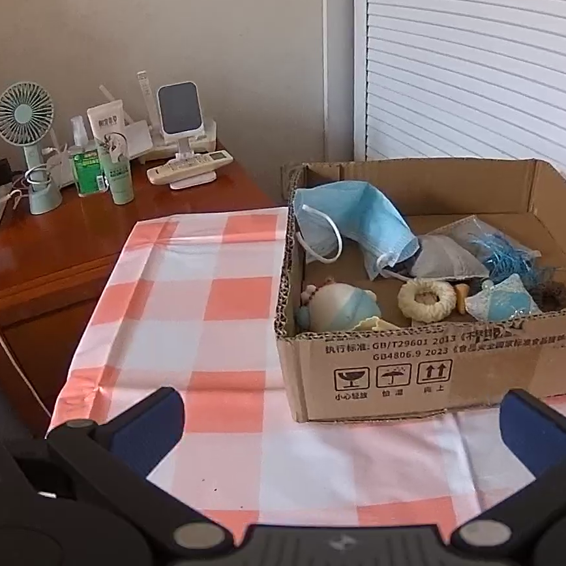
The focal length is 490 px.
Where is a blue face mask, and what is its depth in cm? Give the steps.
Location: (331, 212)
Opposite edges: (322, 184), (378, 274)
Apparent size = √((378 − 322)² + (274 − 184)²) = 106 px
True size ≈ 8.5 cm
Distance = focal length × true size ÷ apparent size = 490 × 8.5 ÷ 106 = 39.3 cm
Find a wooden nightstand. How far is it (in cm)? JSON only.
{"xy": [45, 270], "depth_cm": 55.2}
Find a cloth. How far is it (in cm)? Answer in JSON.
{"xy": [186, 306], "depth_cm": 40.5}
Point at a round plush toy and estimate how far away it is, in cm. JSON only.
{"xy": [334, 306], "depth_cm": 30.9}
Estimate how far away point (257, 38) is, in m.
0.92
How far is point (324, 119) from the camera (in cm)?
109.4
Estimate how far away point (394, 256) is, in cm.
38.2
